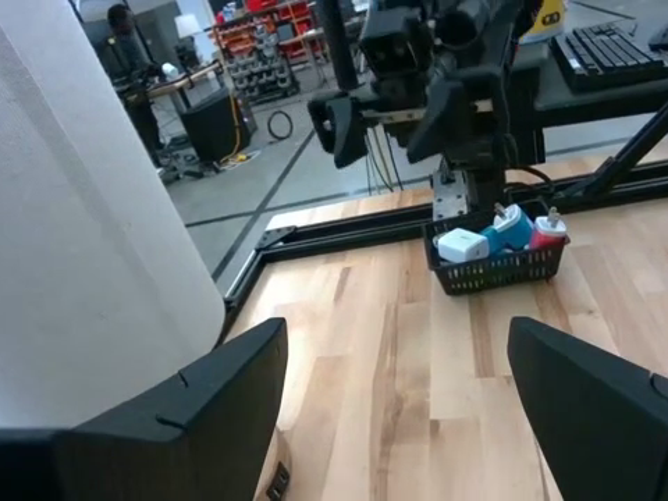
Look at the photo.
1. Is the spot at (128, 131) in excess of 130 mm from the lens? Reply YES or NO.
YES
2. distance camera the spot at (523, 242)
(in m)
About 0.500 m from the camera.
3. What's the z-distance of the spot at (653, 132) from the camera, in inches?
It's 20.8 in away.
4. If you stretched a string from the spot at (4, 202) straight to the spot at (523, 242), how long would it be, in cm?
I get 46.6 cm.
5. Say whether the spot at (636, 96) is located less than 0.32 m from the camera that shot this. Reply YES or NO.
NO
